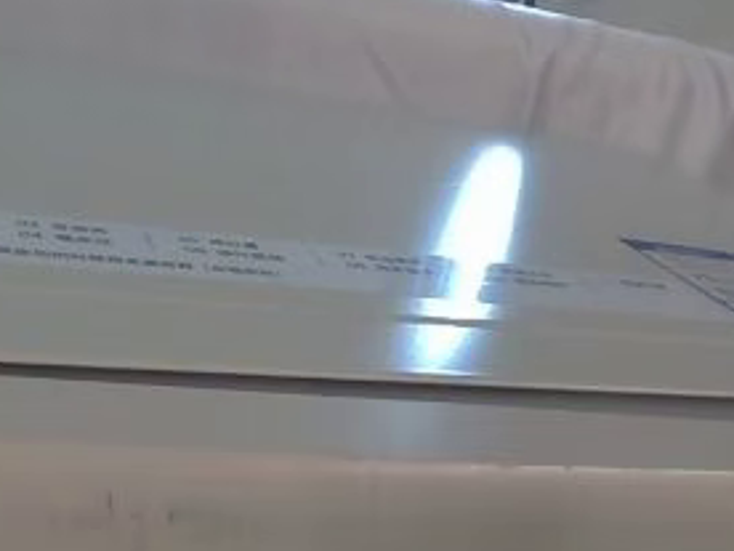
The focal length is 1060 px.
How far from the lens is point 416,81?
20.43 inches

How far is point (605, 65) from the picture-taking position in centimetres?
56.0

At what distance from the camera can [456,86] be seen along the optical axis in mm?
529

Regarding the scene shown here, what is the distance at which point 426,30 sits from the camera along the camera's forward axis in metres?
0.51

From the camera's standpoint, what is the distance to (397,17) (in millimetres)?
508

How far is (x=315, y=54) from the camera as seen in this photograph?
1.624 ft

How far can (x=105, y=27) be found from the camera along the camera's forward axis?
1.486ft

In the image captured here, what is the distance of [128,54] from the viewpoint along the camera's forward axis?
46.1 cm
